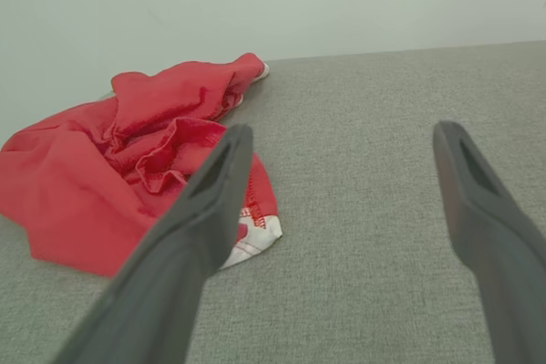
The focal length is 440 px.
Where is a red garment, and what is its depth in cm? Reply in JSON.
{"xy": [87, 174], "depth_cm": 28.0}
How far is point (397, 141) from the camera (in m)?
0.334
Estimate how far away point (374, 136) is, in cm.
34.3
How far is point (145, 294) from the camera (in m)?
0.067
